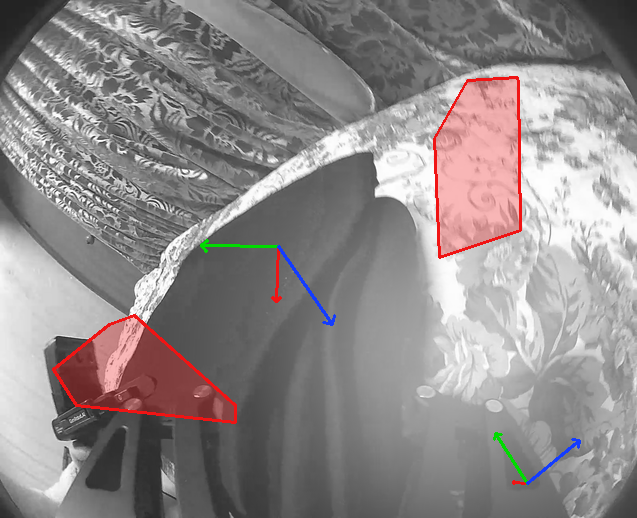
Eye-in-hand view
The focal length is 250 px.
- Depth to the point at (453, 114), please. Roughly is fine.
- 23 cm
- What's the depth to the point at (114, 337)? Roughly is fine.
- 140 cm
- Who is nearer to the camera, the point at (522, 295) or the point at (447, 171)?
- the point at (522, 295)
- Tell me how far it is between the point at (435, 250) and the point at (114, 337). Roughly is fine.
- 211 cm
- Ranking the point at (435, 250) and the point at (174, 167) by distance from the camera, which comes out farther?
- the point at (174, 167)
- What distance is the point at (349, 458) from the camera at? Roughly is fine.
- 7 cm
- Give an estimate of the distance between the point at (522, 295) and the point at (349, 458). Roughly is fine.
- 11 cm
